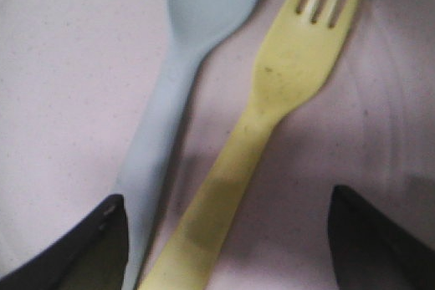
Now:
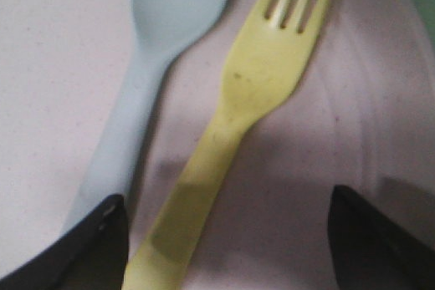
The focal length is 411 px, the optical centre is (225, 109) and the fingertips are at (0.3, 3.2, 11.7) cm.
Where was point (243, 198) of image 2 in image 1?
[272, 189]
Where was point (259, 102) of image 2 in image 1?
[290, 95]
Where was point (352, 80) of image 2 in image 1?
[382, 74]
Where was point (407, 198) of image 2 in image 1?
out of view
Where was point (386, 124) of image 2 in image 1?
[416, 119]
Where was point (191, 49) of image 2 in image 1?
[223, 44]
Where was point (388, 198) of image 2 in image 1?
[415, 196]
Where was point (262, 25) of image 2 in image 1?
[293, 20]
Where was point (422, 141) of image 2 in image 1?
out of view
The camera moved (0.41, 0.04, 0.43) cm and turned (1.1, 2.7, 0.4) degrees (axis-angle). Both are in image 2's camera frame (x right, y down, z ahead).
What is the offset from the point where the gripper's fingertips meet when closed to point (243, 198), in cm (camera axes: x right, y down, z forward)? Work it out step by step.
Same point in image 1: (272, 189)
Lens distortion: small, but the point shifts too little to triangulate reliably
Depth by eye ≈ 14.0 cm
Right of the camera = (x − centre x) × depth ÷ focal length = (243 − 225) × 14.0 ÷ 411 = 0.6 cm
Down from the camera = (y − centre y) × depth ÷ focal length = (198 − 109) × 14.0 ÷ 411 = 3.0 cm
From the fingertips = (right, down, depth) − fingertips = (0.6, 3.0, 14.0) − (0.3, 3.2, 11.7) = (0.3, -0.2, 2.3) cm
Between the fingers? no
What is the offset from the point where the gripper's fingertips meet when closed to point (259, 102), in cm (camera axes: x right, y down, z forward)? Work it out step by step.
Same point in image 1: (290, 95)
Lens distortion: small
Without the rotation = (290, 95) rotated by (-1.1, -2.7, -0.4) degrees = (270, 103)
Parallax in x = 270 − 259 = 11 px
Pixels from centre = 270 − 225 = 45 px
Depth = (focal length × move right − pixels from centre × move ahead) ÷ parallax = (411 × 0.41 − 45 × 0.43) ÷ 11 = (168.51 − 19.35) ÷ 11 = 149.16 ÷ 11 = 13.6 cm
Right of the camera = (x − centre x) × depth ÷ focal length = (259 − 225) × 13.6 ÷ 411 = 1.1 cm
Down from the camera = (y − centre y) × depth ÷ focal length = (102 − 109) × 13.6 ÷ 411 = -0.2 cm
From the fingertips = (right, down, depth) − fingertips = (1.1, -0.2, 13.6) − (0.3, 3.2, 11.7) = (0.8, -3.4, 1.9) cm
Between the fingers? no
